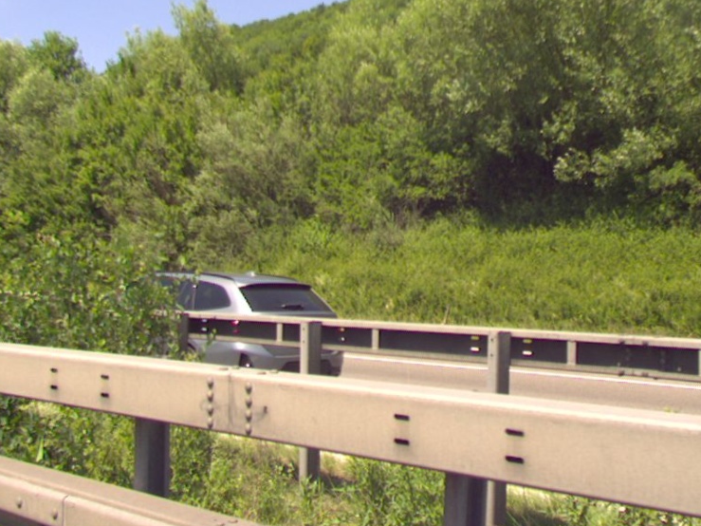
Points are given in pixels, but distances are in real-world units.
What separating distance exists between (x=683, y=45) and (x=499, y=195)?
8467 millimetres

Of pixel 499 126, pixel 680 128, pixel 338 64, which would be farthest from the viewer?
pixel 338 64

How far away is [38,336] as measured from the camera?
20.3 ft

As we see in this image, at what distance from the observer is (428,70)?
3124cm

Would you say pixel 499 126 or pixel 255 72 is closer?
pixel 499 126

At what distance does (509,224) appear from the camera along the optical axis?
101 ft

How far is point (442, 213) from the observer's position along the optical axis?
33.1m

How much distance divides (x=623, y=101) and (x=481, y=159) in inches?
235

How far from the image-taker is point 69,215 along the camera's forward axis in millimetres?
41891

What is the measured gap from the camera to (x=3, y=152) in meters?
51.3

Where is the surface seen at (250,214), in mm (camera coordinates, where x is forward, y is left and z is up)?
(36462, 3817, 1816)

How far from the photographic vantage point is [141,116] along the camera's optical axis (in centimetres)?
4071

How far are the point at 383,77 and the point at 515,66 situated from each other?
1178cm

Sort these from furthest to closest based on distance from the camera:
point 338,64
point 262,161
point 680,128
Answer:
point 338,64
point 262,161
point 680,128

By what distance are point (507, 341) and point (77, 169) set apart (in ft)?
136

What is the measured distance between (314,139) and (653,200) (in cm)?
1407

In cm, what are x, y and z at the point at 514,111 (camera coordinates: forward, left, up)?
(2946, -514, 460)

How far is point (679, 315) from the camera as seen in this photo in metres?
22.4

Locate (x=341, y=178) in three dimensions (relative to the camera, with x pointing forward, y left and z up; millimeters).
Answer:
(35301, 331, 3035)

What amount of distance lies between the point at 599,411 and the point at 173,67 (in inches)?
1399

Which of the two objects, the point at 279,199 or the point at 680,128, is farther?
the point at 279,199

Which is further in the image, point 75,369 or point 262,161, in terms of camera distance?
point 262,161

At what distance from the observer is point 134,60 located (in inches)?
1954
